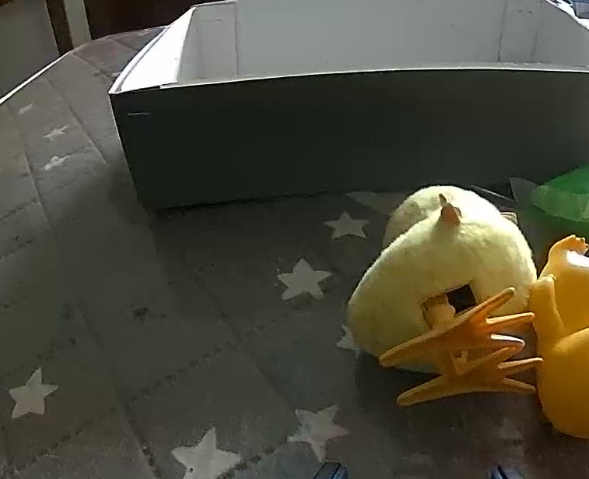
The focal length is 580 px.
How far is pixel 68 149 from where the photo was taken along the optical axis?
1.389 ft

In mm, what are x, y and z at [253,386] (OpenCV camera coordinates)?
(-16, 52, 203)

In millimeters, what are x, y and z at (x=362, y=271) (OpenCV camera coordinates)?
(29, 14, 247)

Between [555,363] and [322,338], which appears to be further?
[322,338]

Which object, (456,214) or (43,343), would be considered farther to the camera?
(43,343)

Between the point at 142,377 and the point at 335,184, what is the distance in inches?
5.50

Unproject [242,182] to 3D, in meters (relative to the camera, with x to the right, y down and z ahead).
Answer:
(-0.027, -0.029, 0.298)

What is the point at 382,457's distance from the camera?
0.557 feet

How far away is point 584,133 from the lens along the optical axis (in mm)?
269

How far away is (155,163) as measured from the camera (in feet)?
0.958

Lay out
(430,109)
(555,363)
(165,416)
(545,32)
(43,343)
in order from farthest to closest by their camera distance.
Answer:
1. (545,32)
2. (430,109)
3. (43,343)
4. (165,416)
5. (555,363)

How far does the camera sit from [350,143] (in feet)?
0.924

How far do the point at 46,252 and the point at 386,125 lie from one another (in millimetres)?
194

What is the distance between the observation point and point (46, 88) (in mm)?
602

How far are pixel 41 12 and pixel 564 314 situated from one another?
266.5cm

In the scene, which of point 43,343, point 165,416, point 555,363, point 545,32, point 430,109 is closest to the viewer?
point 555,363

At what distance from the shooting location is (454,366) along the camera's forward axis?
0.163m

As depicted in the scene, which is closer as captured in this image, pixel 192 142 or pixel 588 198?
pixel 588 198

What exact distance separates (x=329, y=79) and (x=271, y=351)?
12.6 cm

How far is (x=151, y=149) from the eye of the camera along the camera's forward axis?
11.30 inches

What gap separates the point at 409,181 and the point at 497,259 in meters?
0.129

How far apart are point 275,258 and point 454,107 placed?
0.110m

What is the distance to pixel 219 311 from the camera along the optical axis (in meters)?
0.240
